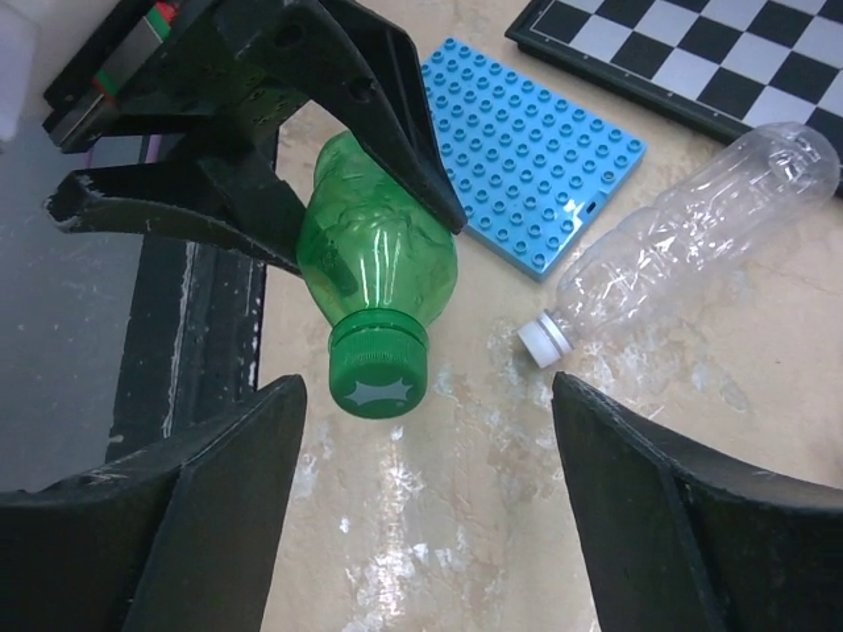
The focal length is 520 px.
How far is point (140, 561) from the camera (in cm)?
6.7
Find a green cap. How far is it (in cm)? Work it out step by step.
Pixel: (378, 345)
Opposite edges: (378, 310), (378, 418)
Apparent span = 418 - 310 = 108 px
Physical span ≈ 3.3 cm
Distance from the camera = focal length · physical span / apparent span = 520 · 3.3 / 108 = 15.9 cm
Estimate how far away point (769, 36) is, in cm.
37.7
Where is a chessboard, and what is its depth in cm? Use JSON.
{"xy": [727, 66], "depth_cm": 37.6}
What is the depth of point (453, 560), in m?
0.33
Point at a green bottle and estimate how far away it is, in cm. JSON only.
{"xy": [376, 256], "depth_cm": 17.3}
